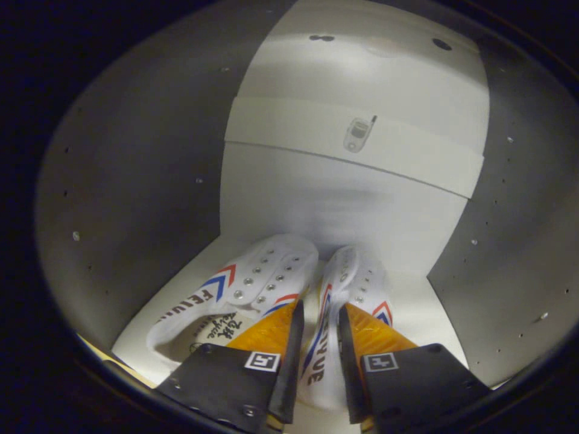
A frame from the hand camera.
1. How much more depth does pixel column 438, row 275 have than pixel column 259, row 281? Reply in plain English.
Estimated 4.1 cm.
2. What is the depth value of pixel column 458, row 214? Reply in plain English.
Approximately 19.6 cm.
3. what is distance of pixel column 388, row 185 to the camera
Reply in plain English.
21.0 cm from the camera.
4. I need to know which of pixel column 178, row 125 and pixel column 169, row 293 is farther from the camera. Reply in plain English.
Pixel column 169, row 293 is the farther one.
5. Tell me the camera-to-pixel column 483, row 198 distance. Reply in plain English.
Looks like 15.2 cm.
